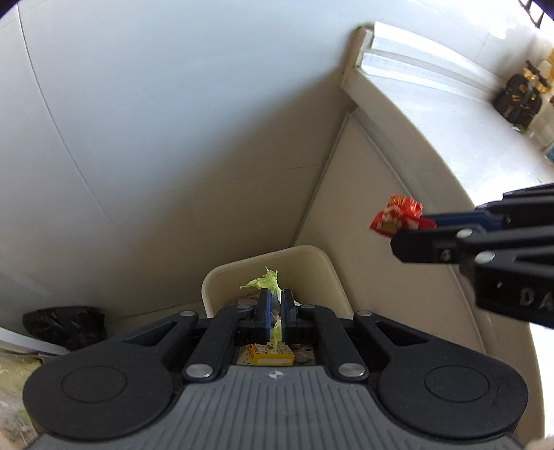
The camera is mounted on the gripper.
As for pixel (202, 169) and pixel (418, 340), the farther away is pixel (202, 169).
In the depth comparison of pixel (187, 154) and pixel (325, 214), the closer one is pixel (187, 154).
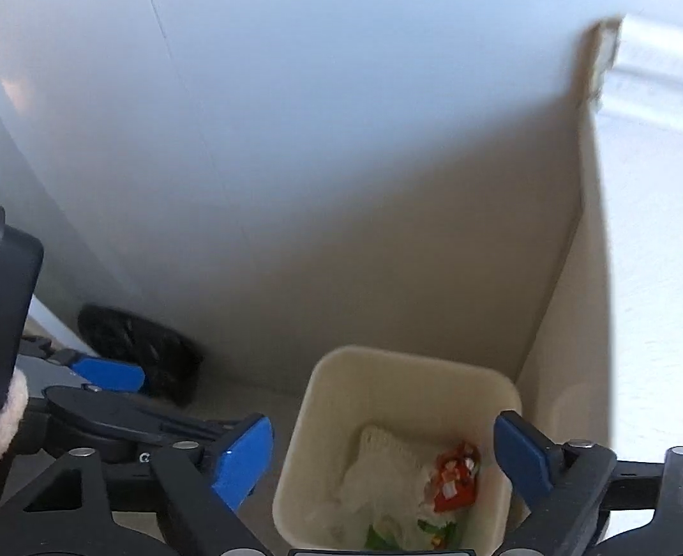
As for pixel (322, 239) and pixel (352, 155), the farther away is pixel (322, 239).
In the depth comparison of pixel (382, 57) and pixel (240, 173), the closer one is pixel (382, 57).
